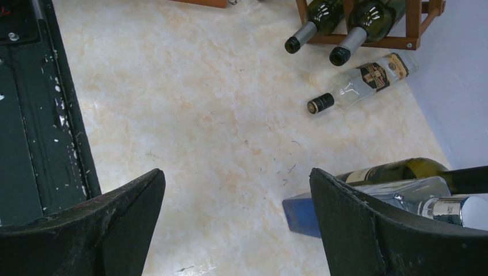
Should a centred tool travel away from or towards the right side of the frame to grab the black cap located at (x=339, y=57)? -> towards
With x growing to the right, is centre_x minus the black cap located at (x=339, y=57)'s x less than zero? -> yes
